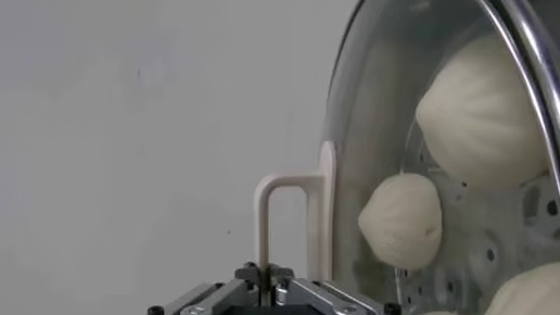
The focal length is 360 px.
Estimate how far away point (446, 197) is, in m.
0.25
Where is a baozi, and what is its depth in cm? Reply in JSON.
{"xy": [401, 213], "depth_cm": 25.8}
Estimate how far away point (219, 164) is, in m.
0.51
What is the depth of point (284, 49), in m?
0.49
